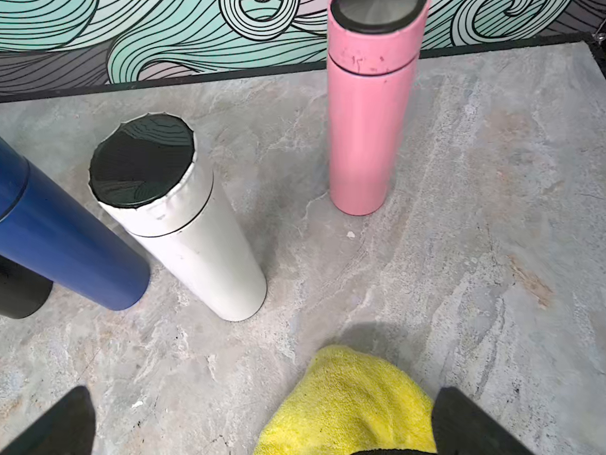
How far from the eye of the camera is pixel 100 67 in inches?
21.14

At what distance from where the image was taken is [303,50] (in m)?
0.536

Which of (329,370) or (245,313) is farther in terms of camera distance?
(245,313)

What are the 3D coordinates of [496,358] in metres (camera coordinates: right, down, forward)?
(0.171, 0.109, 0.347)

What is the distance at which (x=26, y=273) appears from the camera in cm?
35.1

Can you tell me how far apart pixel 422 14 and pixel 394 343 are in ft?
0.861

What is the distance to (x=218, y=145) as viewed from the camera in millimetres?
467

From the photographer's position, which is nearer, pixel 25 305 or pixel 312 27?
pixel 25 305

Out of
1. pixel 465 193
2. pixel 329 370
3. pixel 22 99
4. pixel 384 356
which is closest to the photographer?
pixel 329 370

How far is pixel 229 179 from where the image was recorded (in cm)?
44.2

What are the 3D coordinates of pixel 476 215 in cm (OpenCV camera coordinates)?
(18.5, -1.3, 40.7)

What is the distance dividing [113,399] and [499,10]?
65.6cm

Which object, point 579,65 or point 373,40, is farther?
point 579,65

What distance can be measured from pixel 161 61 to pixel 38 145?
0.231 m

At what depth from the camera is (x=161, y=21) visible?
0.482 metres

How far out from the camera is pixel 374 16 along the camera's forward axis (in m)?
0.220

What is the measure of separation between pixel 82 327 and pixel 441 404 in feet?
1.319

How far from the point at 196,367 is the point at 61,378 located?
0.150m

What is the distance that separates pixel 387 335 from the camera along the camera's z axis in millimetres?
357

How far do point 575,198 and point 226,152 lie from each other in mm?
400

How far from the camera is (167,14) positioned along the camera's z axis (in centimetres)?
47.5

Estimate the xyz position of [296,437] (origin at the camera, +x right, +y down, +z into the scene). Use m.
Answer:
(-0.007, 0.150, 0.276)

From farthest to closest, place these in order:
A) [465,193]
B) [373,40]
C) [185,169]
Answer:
[465,193], [373,40], [185,169]
